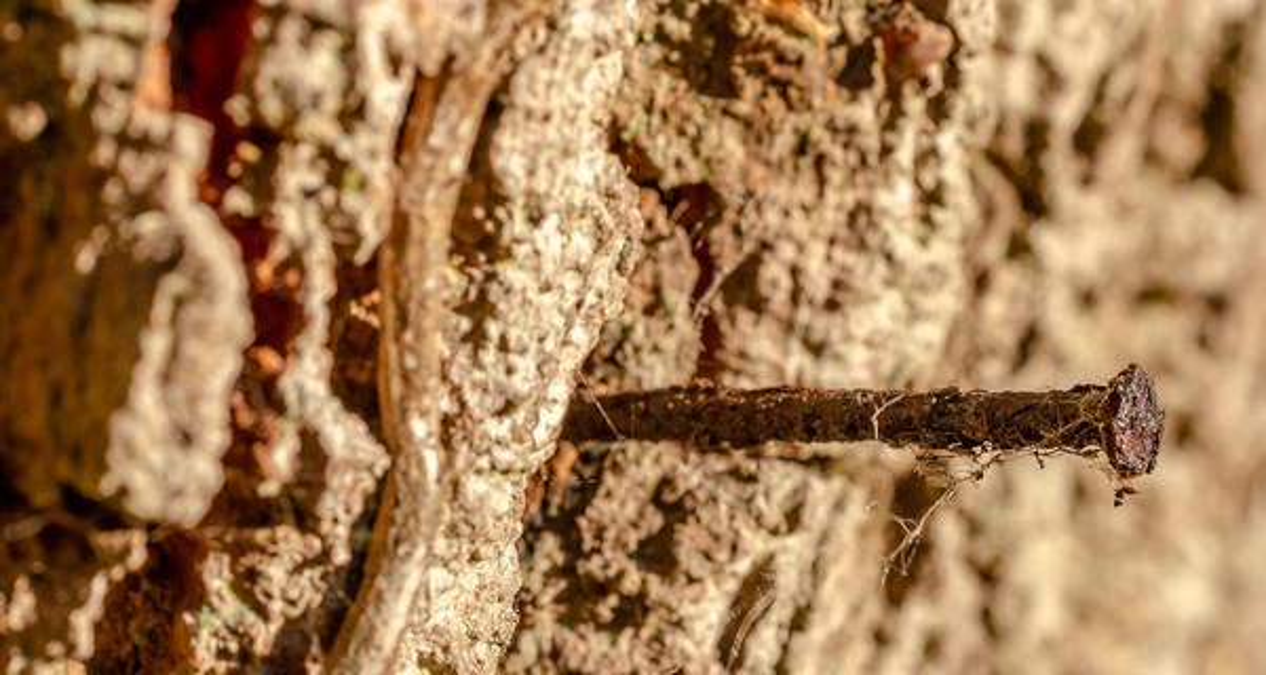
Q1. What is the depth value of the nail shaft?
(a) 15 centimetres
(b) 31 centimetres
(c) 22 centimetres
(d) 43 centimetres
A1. a

